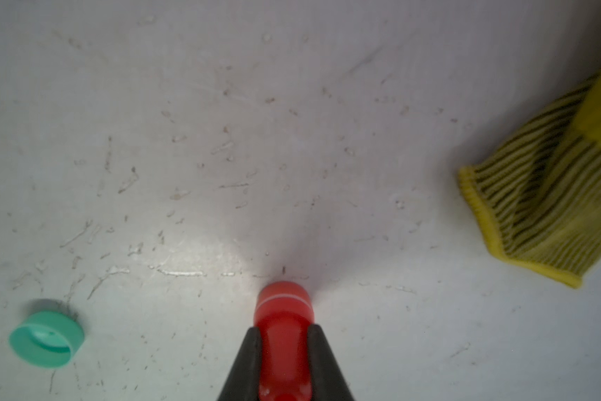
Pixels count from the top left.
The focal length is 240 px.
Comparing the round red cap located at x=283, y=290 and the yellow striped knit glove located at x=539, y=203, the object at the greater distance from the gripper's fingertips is the yellow striped knit glove.
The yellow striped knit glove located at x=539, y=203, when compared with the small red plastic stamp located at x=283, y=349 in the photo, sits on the right.
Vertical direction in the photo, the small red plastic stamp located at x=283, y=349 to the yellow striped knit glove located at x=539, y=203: up.
